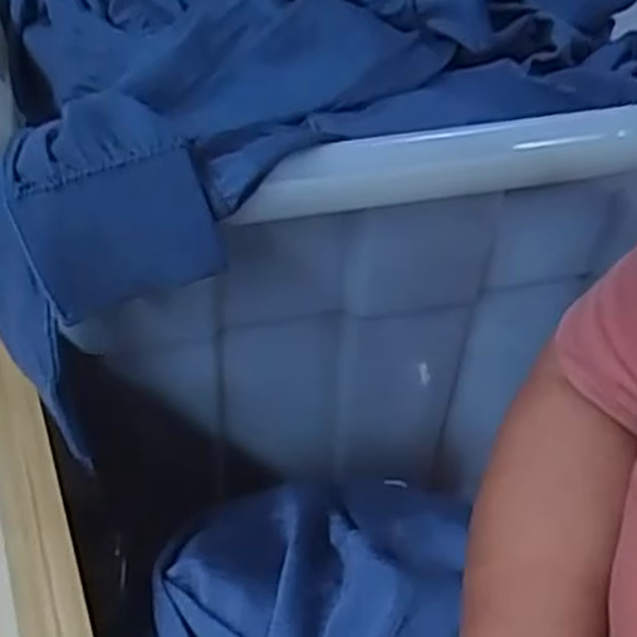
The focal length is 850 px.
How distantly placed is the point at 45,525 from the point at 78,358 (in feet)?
0.528

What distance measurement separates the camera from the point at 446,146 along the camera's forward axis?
448mm

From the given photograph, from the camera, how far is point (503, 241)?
53.1cm

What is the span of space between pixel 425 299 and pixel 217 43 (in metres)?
0.205

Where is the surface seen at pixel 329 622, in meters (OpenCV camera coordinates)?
(0.005, 0.140, 0.385)

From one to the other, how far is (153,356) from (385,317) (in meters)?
0.152

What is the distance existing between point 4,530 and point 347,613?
0.160 metres

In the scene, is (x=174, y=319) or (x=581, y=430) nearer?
(x=581, y=430)

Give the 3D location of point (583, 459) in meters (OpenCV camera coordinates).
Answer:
(0.099, 0.053, 0.321)

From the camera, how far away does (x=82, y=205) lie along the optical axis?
385 millimetres

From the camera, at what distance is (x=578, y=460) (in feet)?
1.053

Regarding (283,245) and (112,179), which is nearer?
(112,179)

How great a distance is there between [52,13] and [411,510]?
0.425 metres

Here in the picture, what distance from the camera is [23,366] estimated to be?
0.416 meters

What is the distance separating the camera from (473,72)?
526 millimetres

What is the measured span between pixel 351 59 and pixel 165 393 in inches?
9.60

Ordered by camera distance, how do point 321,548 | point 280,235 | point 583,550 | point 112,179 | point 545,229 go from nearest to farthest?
point 583,550 → point 112,179 → point 321,548 → point 280,235 → point 545,229

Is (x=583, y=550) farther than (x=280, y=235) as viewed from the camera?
No

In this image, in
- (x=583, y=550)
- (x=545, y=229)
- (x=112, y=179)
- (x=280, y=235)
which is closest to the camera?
(x=583, y=550)

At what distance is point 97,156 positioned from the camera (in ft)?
1.272

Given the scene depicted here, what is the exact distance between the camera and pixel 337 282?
1.720 feet

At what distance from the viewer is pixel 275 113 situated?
51.4 cm

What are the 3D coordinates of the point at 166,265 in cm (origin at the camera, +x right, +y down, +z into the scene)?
(-7.3, -2.5, 40.1)
